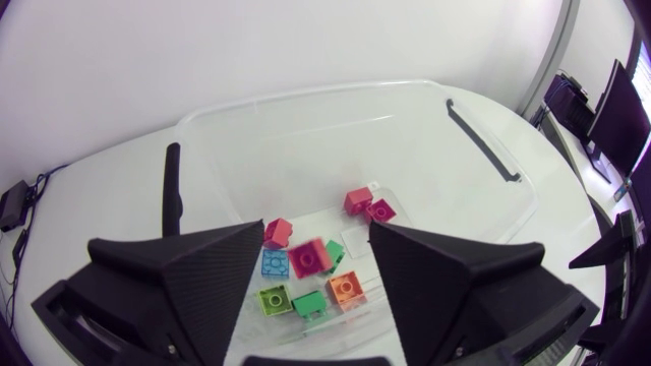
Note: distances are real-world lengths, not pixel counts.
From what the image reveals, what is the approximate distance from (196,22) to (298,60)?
0.223 meters

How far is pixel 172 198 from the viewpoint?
0.113 m

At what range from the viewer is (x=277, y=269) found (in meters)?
0.238

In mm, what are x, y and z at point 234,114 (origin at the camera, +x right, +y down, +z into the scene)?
(-68, -43, 180)

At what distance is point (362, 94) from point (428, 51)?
49.4 cm

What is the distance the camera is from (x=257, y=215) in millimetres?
275

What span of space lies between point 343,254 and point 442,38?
632 millimetres

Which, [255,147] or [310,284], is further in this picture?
[310,284]

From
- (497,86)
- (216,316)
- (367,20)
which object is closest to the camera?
(216,316)

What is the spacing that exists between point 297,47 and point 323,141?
0.942 ft

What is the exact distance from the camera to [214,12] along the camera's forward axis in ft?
0.995

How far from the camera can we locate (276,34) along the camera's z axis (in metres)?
0.383

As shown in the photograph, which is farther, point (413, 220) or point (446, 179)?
point (413, 220)

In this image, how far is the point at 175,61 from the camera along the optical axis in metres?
0.337

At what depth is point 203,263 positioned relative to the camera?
57mm

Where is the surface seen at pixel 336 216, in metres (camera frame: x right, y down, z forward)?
(0.028, 0.070, 0.315)

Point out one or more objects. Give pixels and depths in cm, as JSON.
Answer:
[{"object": "black clips", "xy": [481, 143], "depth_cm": 19.6}]

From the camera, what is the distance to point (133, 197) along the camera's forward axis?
0.991 feet
